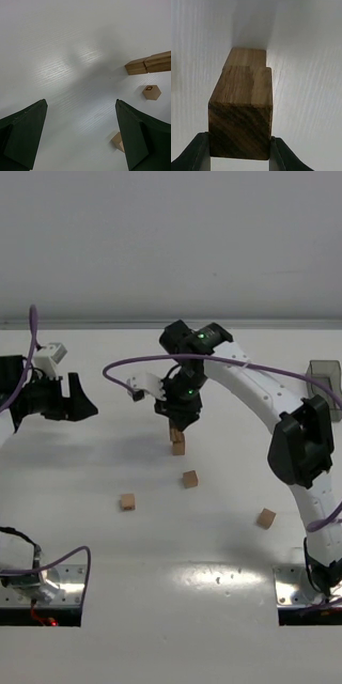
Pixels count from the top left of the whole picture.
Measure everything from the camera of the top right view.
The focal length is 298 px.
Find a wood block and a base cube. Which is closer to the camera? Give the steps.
Wood block: at (241, 108), depth ~ 13.3 cm
Base cube: at (247, 56), depth ~ 22.3 cm
Comparison: 13.3 < 22.3
Closer: wood block
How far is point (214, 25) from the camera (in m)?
0.245
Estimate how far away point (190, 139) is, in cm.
29.3
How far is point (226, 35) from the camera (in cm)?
24.8
